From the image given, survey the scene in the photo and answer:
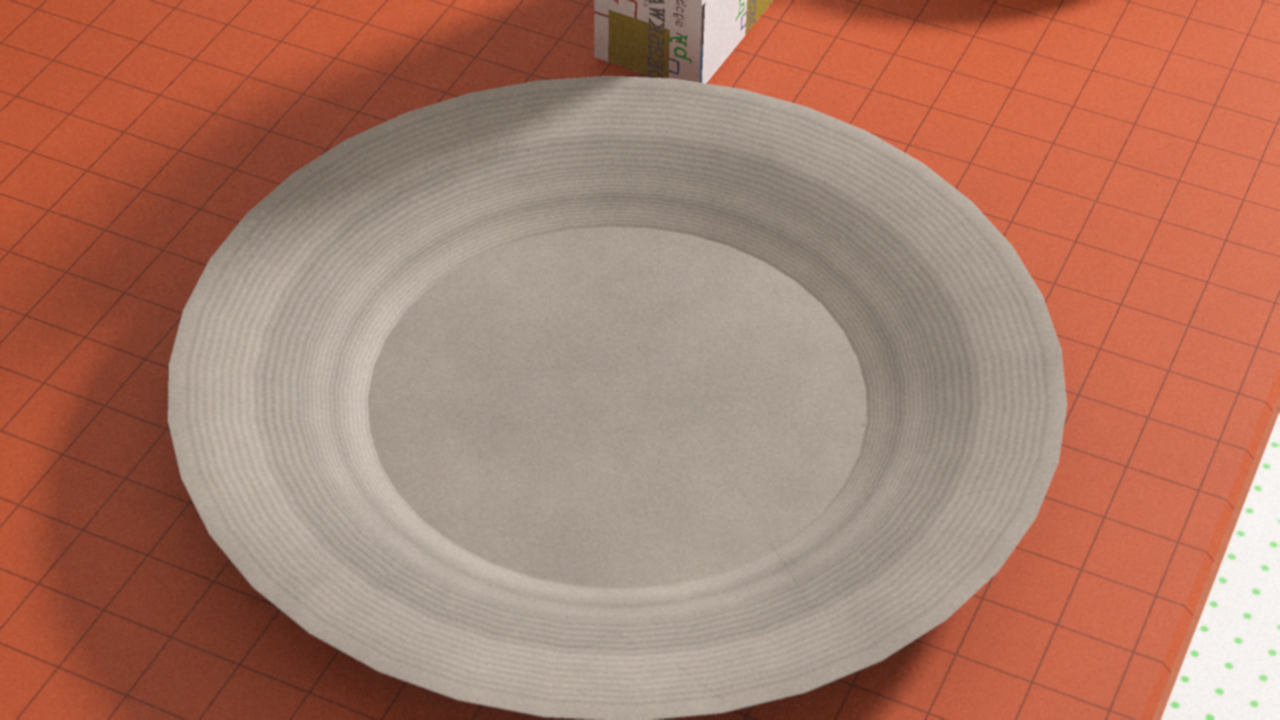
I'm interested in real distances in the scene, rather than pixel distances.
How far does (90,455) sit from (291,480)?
4.9cm

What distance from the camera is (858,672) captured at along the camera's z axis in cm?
46.2

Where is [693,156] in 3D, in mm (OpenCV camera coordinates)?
(12, -46, 550)

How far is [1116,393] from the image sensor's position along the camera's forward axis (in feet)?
1.689

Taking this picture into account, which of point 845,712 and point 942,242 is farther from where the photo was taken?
point 942,242

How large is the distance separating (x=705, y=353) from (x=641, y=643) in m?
0.085

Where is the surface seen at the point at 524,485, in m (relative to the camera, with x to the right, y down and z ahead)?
(-0.023, 0.025, 0.489)

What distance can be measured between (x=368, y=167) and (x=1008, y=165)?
0.490 feet

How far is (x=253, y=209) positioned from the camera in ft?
1.737

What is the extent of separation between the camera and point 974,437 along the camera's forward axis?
489 mm

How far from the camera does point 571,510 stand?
48.4 centimetres

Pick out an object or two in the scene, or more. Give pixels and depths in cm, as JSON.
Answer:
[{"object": "plate", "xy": [616, 398], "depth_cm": 50.6}]

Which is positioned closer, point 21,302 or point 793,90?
point 21,302

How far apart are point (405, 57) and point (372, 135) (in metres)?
0.050

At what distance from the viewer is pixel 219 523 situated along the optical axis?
0.466 metres

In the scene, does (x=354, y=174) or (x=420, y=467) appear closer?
(x=420, y=467)

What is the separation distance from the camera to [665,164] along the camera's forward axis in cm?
54.9

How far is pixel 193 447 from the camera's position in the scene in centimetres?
48.0
